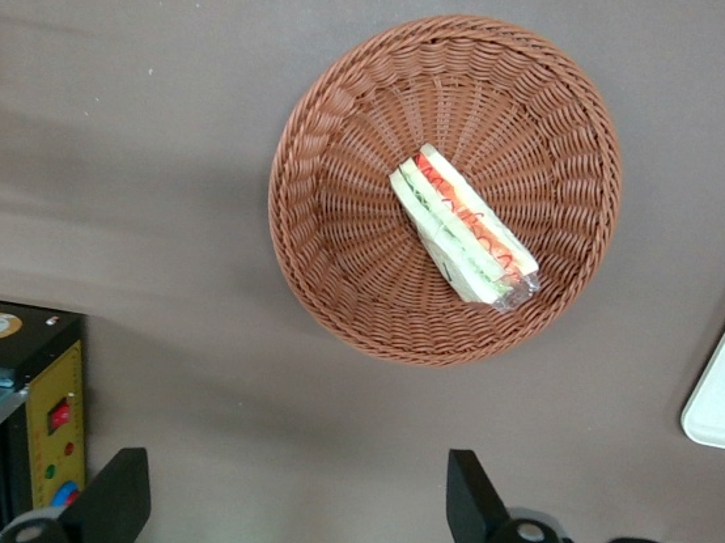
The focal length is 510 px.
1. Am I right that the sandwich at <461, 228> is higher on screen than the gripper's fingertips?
Yes.
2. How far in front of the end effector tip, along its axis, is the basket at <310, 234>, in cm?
Around 31.8 cm to go.
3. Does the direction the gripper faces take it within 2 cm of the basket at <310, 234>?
no
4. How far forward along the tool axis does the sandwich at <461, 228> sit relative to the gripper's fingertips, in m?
Approx. 0.247 m.
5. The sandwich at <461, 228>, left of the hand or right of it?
For the sandwich at <461, 228>, it's right.
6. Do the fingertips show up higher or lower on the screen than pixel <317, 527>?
The fingertips are higher in the image.
